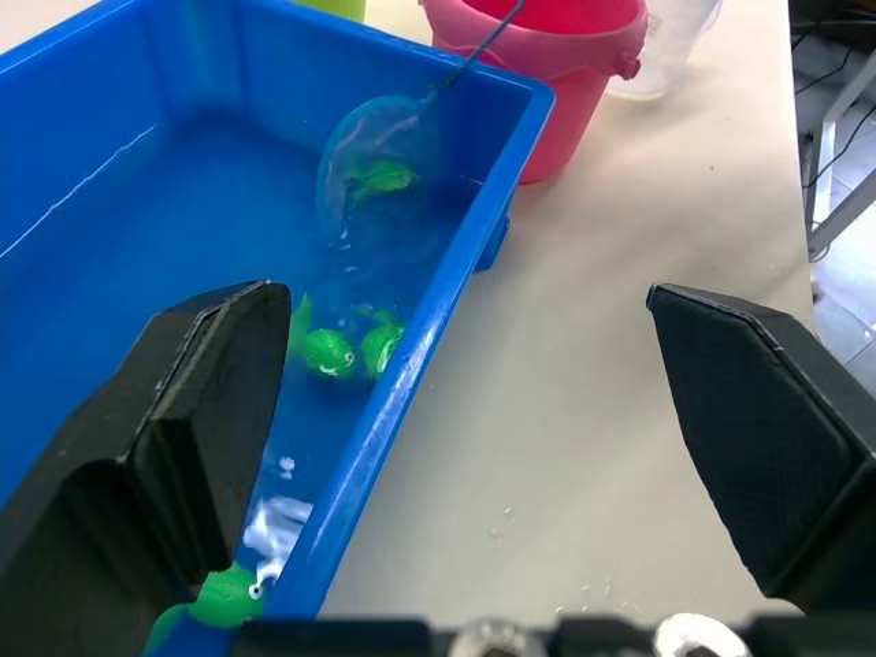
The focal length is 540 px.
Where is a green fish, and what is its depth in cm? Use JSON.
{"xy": [330, 356], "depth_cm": 20.4}
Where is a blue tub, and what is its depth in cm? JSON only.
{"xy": [169, 123], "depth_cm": 27.7}
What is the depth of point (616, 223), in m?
0.317
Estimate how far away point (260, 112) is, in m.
0.285
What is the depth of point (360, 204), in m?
0.250
